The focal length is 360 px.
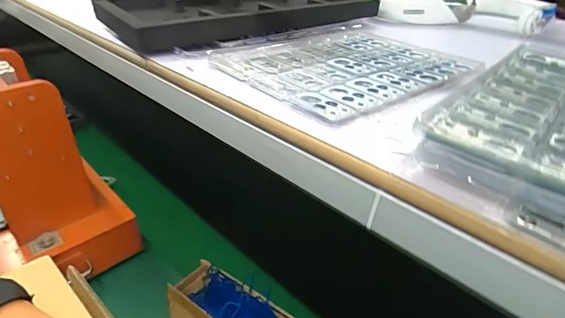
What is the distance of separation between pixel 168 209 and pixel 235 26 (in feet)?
1.823

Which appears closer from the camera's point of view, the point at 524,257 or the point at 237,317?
the point at 524,257

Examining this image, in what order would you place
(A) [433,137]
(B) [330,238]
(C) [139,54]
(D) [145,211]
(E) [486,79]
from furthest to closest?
(B) [330,238]
(D) [145,211]
(C) [139,54]
(E) [486,79]
(A) [433,137]

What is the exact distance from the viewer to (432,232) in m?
0.268

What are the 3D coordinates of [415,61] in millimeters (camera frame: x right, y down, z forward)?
(195, -143, 532)

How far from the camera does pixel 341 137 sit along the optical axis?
349 millimetres

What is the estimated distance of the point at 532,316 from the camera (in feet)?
0.776

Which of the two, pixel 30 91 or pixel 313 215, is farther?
pixel 313 215

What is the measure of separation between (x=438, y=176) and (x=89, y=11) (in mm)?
1066

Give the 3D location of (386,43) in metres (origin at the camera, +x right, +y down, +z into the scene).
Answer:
(0.176, -0.194, 0.610)

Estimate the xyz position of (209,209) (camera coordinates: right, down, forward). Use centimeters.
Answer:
(-28.3, 19.7, 140.0)

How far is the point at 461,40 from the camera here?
0.679 meters

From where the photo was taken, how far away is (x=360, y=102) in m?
0.389

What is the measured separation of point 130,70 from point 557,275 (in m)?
0.541

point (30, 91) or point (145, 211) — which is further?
point (145, 211)

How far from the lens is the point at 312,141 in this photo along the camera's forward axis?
32.3cm

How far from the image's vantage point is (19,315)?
10.85 inches

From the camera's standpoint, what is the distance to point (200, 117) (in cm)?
44.1

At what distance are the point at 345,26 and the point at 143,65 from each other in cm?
36.4

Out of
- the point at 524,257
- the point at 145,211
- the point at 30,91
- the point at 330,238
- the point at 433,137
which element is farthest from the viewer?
the point at 330,238

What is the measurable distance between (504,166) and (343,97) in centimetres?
19.3

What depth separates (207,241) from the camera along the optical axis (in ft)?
2.696

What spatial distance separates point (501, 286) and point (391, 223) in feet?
0.276
